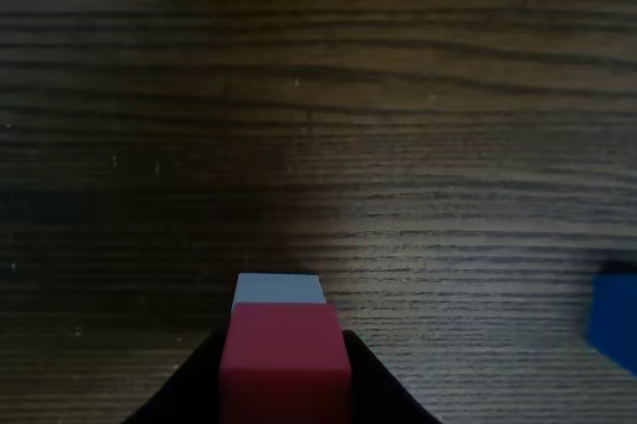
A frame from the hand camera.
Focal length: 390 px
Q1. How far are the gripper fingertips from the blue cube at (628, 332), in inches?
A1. 4.3

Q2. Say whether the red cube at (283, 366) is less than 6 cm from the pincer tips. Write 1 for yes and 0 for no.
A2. 1

